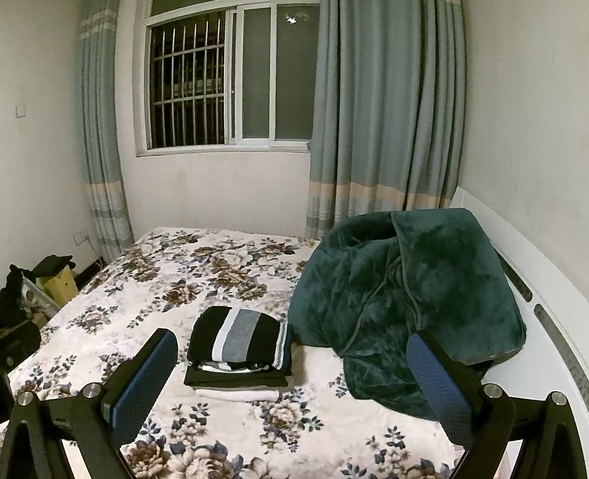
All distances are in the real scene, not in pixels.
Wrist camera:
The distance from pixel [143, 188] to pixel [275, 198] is 1.01 meters.
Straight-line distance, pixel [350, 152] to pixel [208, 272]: 1.00 meters.
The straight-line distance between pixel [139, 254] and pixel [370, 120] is 1.49 meters.
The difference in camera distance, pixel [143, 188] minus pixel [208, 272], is 0.53 meters.
